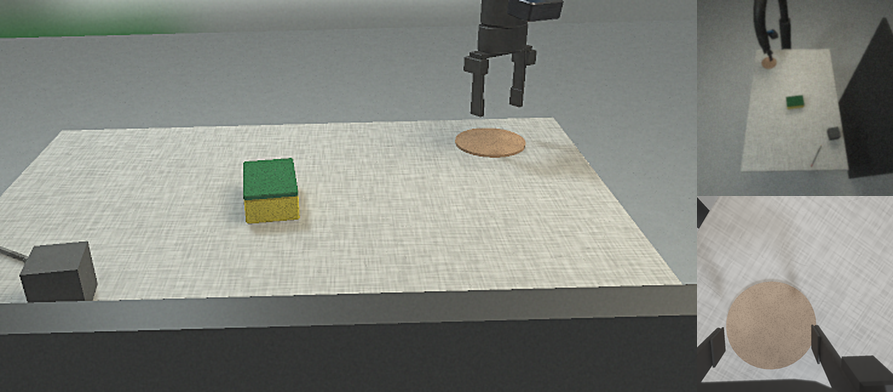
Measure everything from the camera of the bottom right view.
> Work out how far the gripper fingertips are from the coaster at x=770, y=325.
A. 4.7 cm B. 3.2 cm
A. 4.7 cm
